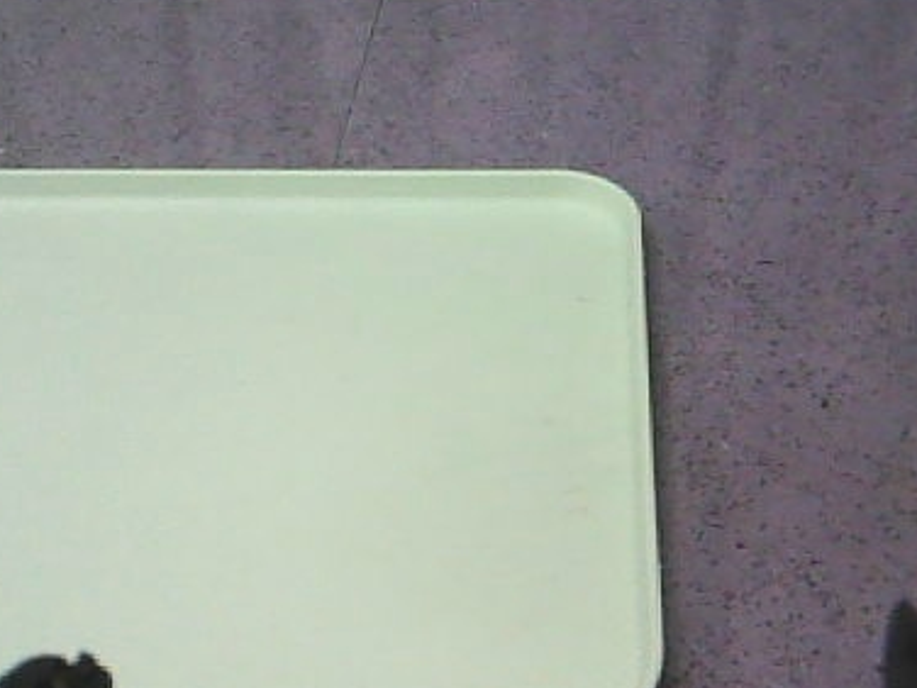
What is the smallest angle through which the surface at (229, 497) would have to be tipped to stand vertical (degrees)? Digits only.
88

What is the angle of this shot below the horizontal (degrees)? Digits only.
39

